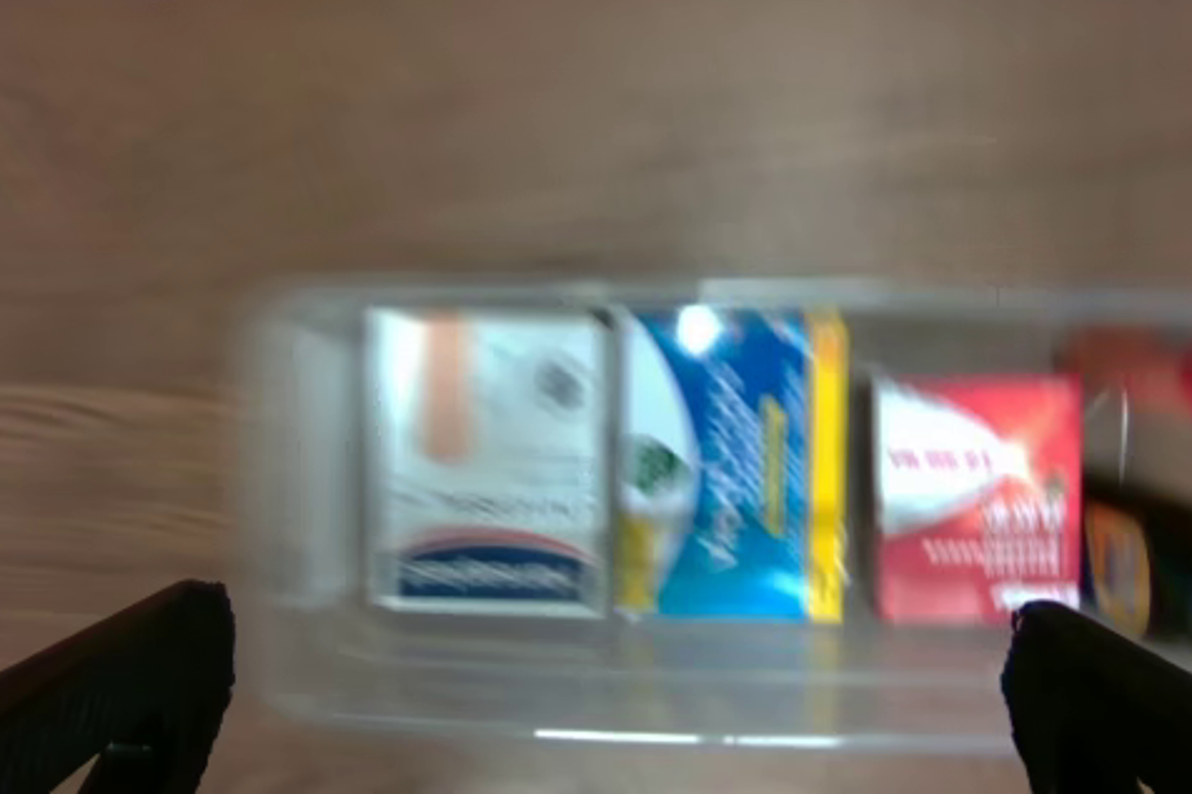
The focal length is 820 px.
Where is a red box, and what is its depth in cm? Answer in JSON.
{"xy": [977, 434], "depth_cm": 28.7}
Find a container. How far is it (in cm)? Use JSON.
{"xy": [860, 685], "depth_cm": 33.1}
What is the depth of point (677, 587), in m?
0.297
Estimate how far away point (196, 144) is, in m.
0.328
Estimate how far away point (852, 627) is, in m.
0.330
